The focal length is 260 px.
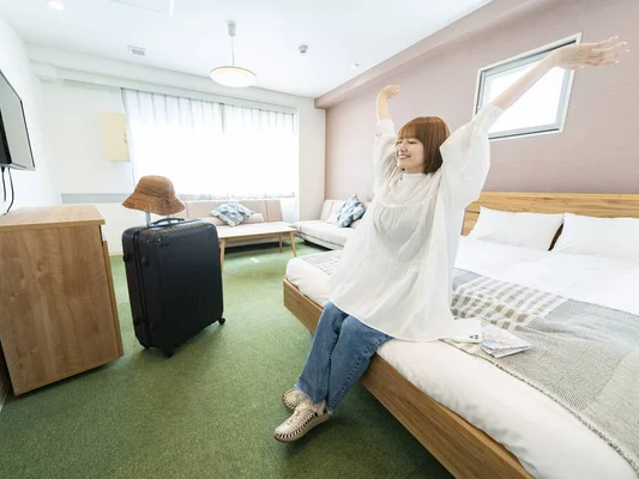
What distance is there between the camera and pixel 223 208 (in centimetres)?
377

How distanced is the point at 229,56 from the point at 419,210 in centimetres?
327

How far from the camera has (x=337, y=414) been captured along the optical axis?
3.89 ft

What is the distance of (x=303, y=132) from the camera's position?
4575mm

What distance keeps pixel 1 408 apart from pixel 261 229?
261 cm

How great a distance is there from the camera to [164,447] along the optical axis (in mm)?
990

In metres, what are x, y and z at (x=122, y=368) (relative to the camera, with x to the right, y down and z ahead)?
(-1.11, 0.72, 1.39)

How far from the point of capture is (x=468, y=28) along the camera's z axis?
2.33 metres

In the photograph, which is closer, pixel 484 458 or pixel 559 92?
pixel 484 458

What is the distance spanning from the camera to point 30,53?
8.75 feet

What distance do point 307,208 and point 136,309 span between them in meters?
3.69

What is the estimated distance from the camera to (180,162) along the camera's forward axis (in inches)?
146

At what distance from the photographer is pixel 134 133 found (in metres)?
3.38

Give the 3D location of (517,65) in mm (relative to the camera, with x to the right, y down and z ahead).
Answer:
(1709, -1521, 2312)

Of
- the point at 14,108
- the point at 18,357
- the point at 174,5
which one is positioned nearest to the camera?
the point at 18,357

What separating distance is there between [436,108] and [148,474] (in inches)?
143

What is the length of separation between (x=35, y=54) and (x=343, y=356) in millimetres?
4449

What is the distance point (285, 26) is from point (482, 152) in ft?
8.29

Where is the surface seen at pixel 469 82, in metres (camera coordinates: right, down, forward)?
(1.48, -1.57, 2.62)

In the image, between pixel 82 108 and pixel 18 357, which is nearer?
pixel 18 357

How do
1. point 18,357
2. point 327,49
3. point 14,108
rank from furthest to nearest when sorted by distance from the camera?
point 327,49 → point 14,108 → point 18,357

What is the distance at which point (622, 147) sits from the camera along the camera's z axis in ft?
6.07

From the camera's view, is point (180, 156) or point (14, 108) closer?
point (14, 108)
